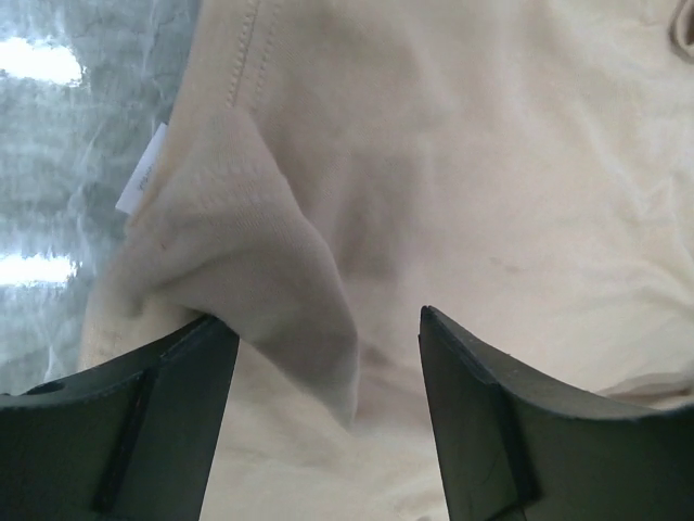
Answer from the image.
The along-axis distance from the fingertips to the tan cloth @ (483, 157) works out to 73 mm.
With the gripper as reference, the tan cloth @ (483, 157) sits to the right.
